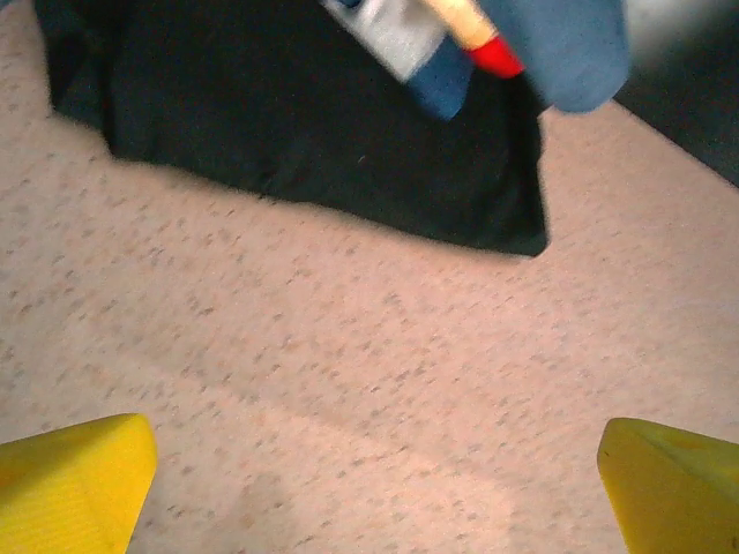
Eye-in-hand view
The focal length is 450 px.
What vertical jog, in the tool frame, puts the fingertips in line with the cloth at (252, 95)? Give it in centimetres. 5.5 centimetres up
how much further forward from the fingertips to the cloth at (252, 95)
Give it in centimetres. Around 13.6 centimetres
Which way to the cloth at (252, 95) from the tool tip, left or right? Left
